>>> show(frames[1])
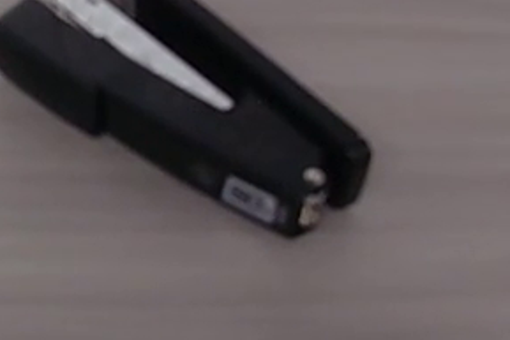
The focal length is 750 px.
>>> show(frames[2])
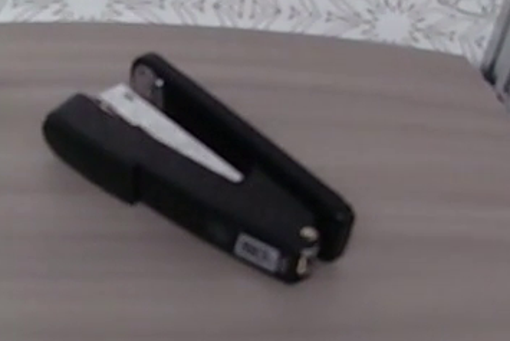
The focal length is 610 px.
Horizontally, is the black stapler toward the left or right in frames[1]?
left

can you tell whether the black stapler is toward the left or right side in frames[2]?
left

